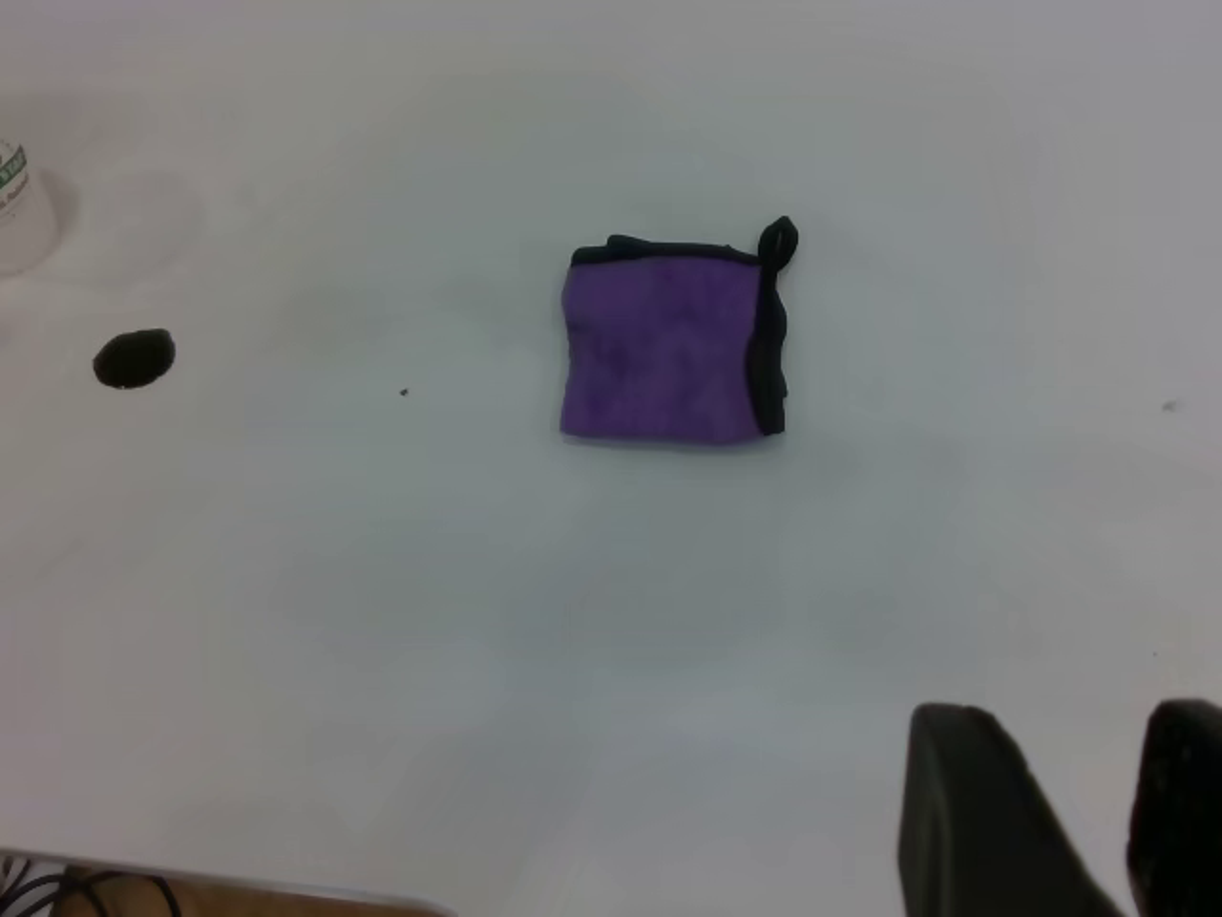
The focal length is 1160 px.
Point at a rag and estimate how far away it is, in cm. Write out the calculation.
Location: (667, 346)
Endpoints: (565, 328), (785, 331)
Apparent size = sqrt((785 - 565)**2 + (331 - 328)**2) = 220 px
Real size ~ 11.2 cm
Distance = focal length * real size / apparent size = 1160 * 11.2 / 220 = 59.1 cm
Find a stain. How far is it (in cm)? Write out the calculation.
Location: (136, 358)
Endpoints: (95, 368), (175, 352)
Apparent size = sqrt((175 - 95)**2 + (368 - 352)**2) = 82 px
Real size ~ 4.3 cm
Distance = focal length * real size / apparent size = 1160 * 4.3 / 82 = 60.8 cm
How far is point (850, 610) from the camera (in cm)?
51.0
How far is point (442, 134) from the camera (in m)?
0.692
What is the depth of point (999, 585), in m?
0.510
